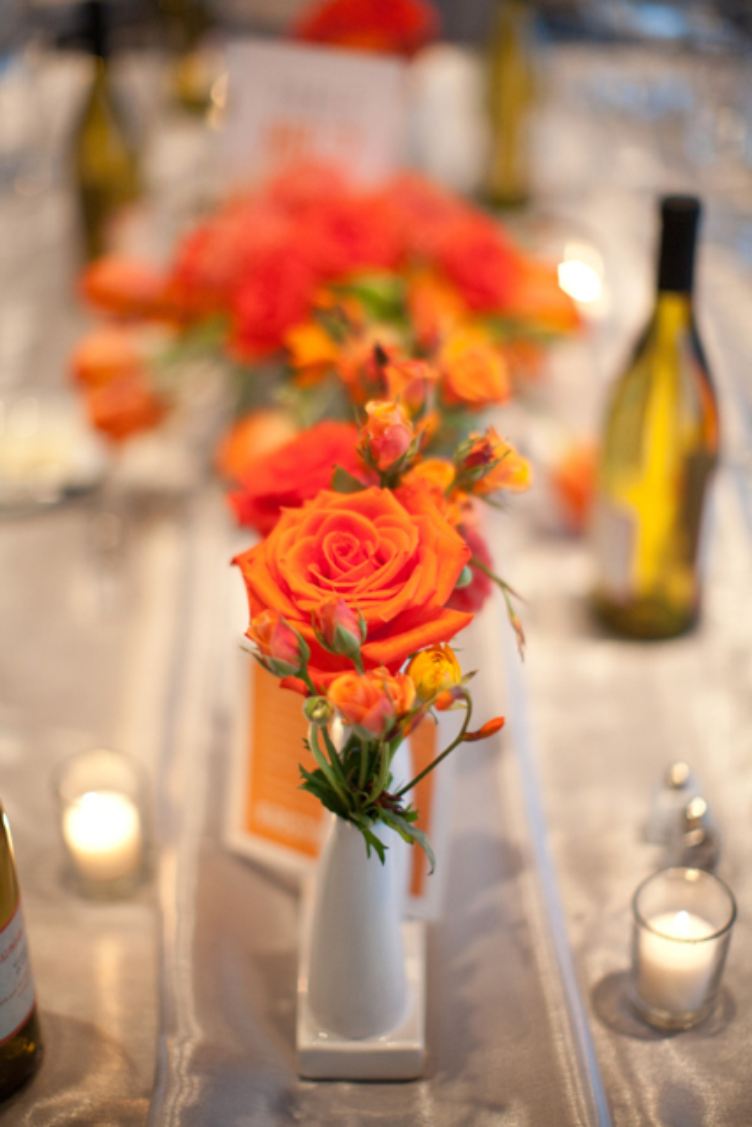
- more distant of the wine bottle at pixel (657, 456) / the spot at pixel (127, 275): The spot at pixel (127, 275)
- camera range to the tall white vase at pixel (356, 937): 0.801 meters
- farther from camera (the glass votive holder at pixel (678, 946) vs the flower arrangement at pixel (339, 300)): The flower arrangement
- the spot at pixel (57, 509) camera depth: 1.250 meters
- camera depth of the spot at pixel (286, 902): 0.940 meters
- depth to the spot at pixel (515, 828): 0.973 meters
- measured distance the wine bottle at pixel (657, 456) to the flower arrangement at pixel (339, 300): 0.244 meters
